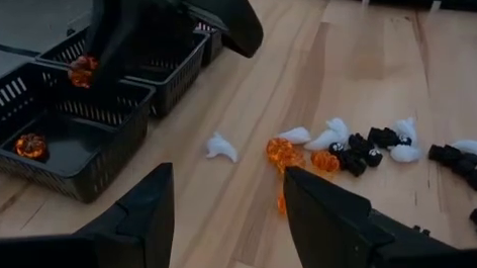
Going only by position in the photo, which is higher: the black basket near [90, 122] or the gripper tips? The black basket near [90, 122]
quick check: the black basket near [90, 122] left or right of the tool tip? Left
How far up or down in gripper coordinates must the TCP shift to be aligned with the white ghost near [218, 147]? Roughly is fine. 6 centimeters down
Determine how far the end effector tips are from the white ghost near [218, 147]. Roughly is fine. About 18 centimeters
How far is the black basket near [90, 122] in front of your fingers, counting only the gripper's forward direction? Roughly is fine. About 22 centimeters
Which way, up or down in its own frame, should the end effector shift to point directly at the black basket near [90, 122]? Down
